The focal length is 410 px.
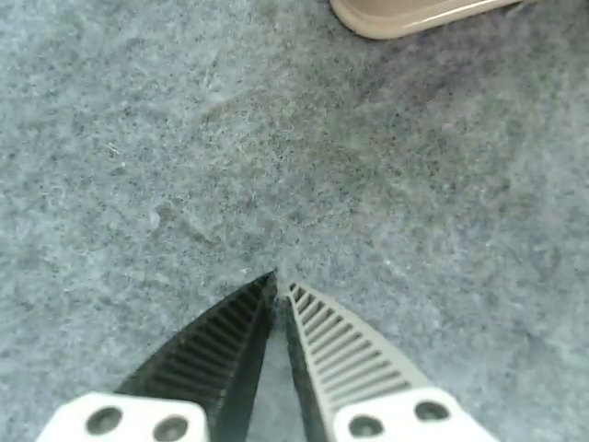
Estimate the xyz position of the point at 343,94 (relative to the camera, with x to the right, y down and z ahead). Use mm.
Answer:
(16, -42, 137)

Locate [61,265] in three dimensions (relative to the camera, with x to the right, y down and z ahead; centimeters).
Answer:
(-8.0, 1.5, 14.3)

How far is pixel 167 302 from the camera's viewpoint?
13.8 centimetres

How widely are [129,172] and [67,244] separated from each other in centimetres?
3.3

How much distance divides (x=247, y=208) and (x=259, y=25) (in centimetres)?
6.3

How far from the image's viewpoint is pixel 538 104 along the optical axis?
5.11 inches

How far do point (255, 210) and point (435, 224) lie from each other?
0.189ft

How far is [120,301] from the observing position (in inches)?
5.51

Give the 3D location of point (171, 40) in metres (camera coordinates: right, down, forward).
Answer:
(-0.043, -0.063, 0.146)

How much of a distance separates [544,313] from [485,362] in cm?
2.3

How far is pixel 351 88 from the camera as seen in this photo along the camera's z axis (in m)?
0.137

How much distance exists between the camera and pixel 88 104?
0.147 m

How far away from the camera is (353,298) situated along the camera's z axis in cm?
13.1

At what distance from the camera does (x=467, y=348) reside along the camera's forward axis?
4.98 inches

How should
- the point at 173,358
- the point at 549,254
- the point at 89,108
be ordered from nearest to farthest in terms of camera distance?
the point at 173,358 < the point at 549,254 < the point at 89,108

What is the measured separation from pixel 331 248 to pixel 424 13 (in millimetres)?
79

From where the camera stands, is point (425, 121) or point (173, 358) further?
point (425, 121)

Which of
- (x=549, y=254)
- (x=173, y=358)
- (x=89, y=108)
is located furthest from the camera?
(x=89, y=108)

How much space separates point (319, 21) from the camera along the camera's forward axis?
140 mm

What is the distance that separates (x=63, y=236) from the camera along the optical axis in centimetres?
14.4

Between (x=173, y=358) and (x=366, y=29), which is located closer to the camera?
(x=173, y=358)

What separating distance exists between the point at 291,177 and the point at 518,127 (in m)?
0.073

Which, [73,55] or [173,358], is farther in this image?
[73,55]
